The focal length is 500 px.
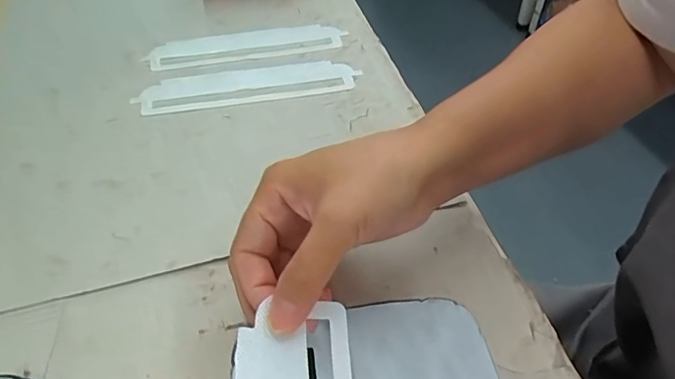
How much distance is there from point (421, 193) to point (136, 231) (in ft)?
0.61

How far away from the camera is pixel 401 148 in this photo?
0.798 ft

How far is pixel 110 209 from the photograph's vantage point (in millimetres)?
330

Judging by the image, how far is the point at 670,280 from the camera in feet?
0.71

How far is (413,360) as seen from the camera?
255 millimetres

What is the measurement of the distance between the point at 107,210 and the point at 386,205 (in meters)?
0.20

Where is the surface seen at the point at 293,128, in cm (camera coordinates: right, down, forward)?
(-3.3, -4.7, 38.5)

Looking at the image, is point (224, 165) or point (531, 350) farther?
point (224, 165)

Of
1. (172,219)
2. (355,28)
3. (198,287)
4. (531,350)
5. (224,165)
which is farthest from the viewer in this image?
(355,28)

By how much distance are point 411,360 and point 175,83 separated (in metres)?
0.31

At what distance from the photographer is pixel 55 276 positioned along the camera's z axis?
0.966 ft

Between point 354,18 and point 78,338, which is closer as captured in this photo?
point 78,338

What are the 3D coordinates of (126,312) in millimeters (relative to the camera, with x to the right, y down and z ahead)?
(-117, 68, 279)

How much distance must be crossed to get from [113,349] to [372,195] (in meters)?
0.16

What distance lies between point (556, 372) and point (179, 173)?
0.859 ft

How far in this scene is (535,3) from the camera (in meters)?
1.73

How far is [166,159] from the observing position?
0.36 m

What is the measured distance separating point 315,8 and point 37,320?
389 millimetres

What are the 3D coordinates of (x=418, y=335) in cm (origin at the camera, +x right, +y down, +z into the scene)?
(4.3, 7.7, 26.5)

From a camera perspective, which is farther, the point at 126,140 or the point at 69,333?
the point at 126,140

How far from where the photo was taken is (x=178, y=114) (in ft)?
1.33

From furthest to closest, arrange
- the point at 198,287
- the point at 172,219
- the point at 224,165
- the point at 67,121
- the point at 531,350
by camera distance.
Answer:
1. the point at 67,121
2. the point at 224,165
3. the point at 172,219
4. the point at 198,287
5. the point at 531,350

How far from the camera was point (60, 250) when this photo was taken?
0.30 meters
